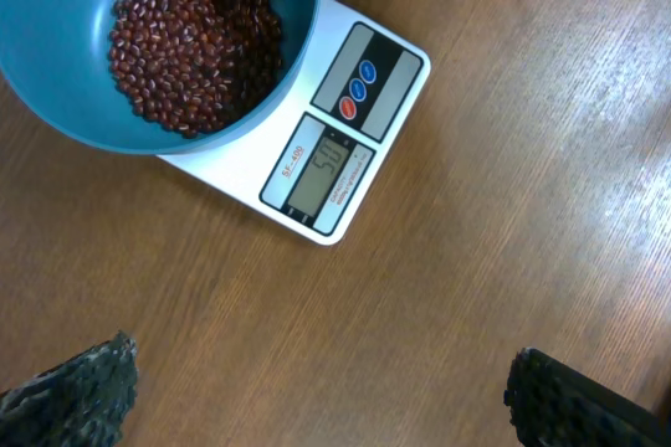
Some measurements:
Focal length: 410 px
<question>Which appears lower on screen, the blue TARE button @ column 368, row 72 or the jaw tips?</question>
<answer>The jaw tips</answer>
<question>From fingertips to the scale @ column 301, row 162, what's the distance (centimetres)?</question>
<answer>19.4 cm</answer>
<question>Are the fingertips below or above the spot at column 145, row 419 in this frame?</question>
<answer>Above</answer>
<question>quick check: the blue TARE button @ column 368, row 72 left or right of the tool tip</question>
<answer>Right</answer>
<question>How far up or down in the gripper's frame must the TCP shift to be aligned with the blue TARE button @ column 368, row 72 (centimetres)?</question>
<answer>Up 4.4 cm</answer>
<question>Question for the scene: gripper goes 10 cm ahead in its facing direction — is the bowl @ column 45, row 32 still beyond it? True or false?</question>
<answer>True</answer>
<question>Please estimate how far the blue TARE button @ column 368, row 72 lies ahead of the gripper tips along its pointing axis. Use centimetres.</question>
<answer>22.4 cm</answer>
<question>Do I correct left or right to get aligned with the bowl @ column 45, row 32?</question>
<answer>Left</answer>
